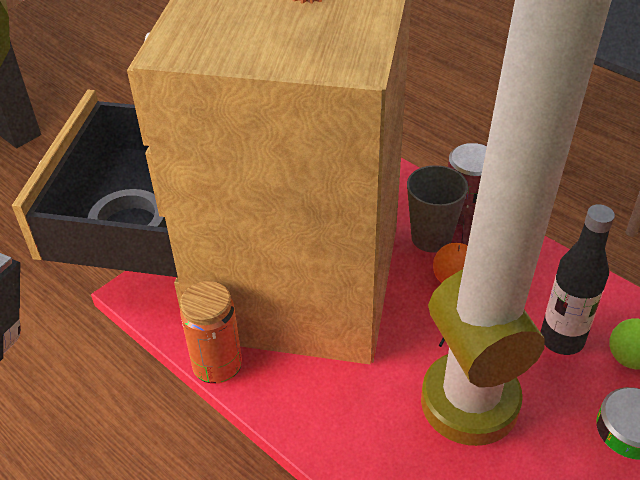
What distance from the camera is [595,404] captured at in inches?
40.51

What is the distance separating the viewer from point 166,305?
45.58 inches

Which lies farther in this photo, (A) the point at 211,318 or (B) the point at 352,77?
(A) the point at 211,318

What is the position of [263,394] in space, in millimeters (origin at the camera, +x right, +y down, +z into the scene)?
(-73, 199, 1050)

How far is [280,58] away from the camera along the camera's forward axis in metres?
0.812

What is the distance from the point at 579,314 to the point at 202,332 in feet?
1.538

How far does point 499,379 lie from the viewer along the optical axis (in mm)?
910

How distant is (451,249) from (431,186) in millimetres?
120

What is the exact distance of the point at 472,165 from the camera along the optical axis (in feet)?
3.902

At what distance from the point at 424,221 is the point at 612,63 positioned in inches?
36.20

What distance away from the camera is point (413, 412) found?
1026 mm

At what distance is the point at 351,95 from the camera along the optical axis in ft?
2.556

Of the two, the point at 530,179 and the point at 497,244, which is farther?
the point at 497,244

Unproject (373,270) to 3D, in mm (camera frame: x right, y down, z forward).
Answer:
(62, 35, 948)

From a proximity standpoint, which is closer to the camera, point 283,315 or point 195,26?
point 195,26

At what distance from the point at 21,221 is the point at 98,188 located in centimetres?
16.3

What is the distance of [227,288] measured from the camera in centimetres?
102.1
